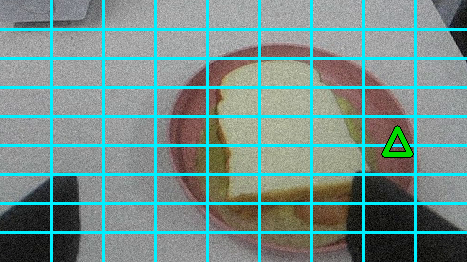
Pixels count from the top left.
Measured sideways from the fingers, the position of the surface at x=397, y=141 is 16.5 cm right.
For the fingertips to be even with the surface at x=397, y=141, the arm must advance 26.0 cm.
